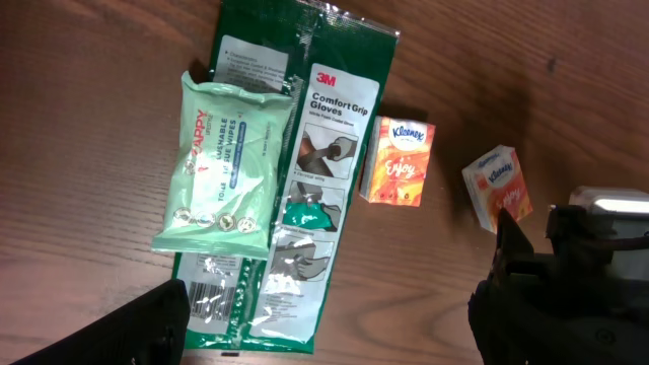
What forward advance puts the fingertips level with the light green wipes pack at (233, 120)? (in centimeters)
15.1 centimeters

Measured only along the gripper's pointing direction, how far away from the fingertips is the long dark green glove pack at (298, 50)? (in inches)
7.8 inches

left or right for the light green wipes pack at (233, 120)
left

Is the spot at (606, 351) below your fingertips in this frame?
yes

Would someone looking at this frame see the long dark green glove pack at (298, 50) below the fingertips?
no

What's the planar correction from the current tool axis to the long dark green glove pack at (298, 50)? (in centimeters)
left 2.2 centimeters, then up 5.3 centimeters

